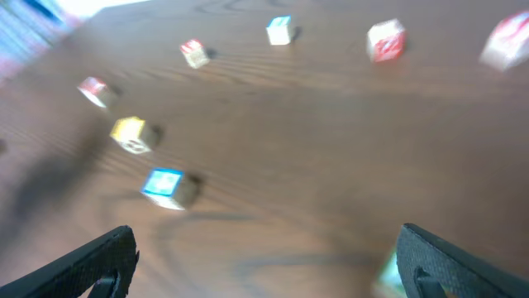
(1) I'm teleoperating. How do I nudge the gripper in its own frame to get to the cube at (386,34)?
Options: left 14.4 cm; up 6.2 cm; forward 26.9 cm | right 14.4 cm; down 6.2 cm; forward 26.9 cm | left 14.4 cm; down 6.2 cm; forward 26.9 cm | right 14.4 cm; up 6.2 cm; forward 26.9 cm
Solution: right 14.4 cm; up 6.2 cm; forward 26.9 cm
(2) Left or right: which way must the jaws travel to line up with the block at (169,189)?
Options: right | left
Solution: left
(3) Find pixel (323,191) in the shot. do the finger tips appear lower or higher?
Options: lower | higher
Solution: lower
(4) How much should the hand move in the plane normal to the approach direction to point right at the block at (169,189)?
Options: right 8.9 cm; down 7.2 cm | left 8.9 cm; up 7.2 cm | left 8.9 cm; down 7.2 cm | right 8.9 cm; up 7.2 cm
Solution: left 8.9 cm; down 7.2 cm
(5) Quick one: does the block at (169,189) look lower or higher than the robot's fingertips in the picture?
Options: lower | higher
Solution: higher
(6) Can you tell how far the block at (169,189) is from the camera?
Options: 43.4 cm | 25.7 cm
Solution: 25.7 cm
